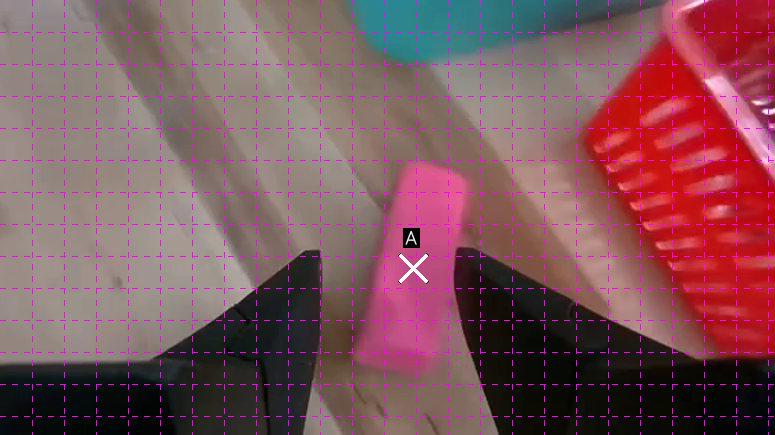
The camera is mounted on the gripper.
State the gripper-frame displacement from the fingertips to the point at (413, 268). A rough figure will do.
Right 1 centimetre, then down 1 centimetre, then forward 1 centimetre.
